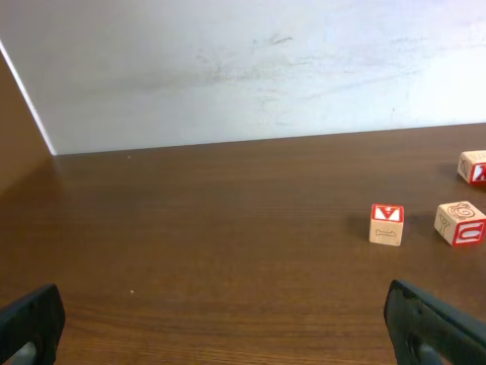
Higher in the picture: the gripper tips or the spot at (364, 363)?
the gripper tips
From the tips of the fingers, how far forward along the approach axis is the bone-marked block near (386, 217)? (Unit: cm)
21.2 cm
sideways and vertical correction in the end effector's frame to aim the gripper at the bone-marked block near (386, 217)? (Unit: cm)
right: 16.2 cm / down: 10.5 cm
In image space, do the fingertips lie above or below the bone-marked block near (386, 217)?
below
